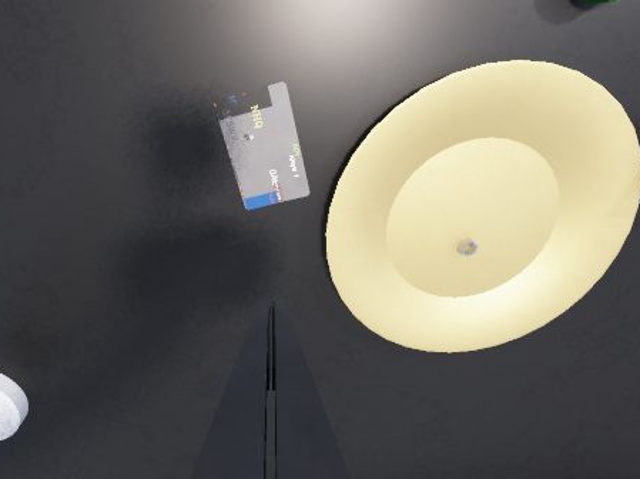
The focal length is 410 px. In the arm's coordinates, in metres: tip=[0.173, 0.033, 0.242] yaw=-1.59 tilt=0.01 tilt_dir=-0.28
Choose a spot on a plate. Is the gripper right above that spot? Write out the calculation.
Plate: pixel (493, 187)
Where the gripper would land: (271, 159)
Offset right in the image ≈ 0.176 m
Offset up in the image ≈ -0.019 m
Image right, in the arm's axes = (cos(yaw), sin(yaw)) = (cos(-1.59), sin(-1.59)) = (-0.019, -1.000)
Image up, in the arm's axes = (-sin(yaw), cos(yaw)) = (1.000, -0.019)
Move = offset right × image right + offset up × image up = 0.176 × (-0.019, -1.000) + (-0.019) × (1.000, -0.019) = (-0.022, -0.176) m
New position = tip + move = (0.173, 0.033) + (-0.022, -0.176) = (0.151, -0.143) m
Length of the move = √((-0.022)² + (-0.176)²) = 0.177 m
Lined up (within 0.02 m)? 0.177 ≥ 0.02, so no
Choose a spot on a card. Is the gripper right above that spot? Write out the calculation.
Card: pixel (262, 146)
Where the gripper would land: (271, 159)
Offset right in the image ≈ -0.006 m
Offset up in the image ≈ 0.010 m
Image right, in the arm's axes = (cos(yaw), sin(yaw)) = (cos(-1.59), sin(-1.59)) = (-0.019, -1.000)
Image up, in the arm's axes = (-sin(yaw), cos(yaw)) = (1.000, -0.019)
Move = offset right × image right + offset up × image up = -0.006 × (-0.019, -1.000) + 0.010 × (1.000, -0.019) = (0.010, 0.006) m
New position = tip + move = (0.173, 0.033) + (0.010, 0.006) = (0.183, 0.039) m
Length of the move = √(0.010² + 0.006²) = 0.012 m
Lined up (within 0.02 m)? 0.012 < 0.02, so yes
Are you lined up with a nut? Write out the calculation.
Nut: pixel (468, 251)
Where the gripper would land: (271, 159)
Offset right in the image ≈ 0.167 m
Offset up in the image ≈ -0.073 m
Image right, in the arm's axes = (cos(yaw), sin(yaw)) = (cos(-1.59), sin(-1.59)) = (-0.019, -1.000)
Image up, in the arm's axes = (-sin(yaw), cos(yaw)) = (1.000, -0.019)
Move = offset right × image right + offset up × image up = 0.167 × (-0.019, -1.000) + (-0.073) × (1.000, -0.019) = (-0.076, -0.166) m
New position = tip + move = (0.173, 0.033) + (-0.076, -0.166) = (0.097, -0.133) m
Length of the move = √((-0.076)² + (-0.166)²) = 0.183 m
Lined up (within 0.02 m)? 0.183 ≥ 0.02, so no
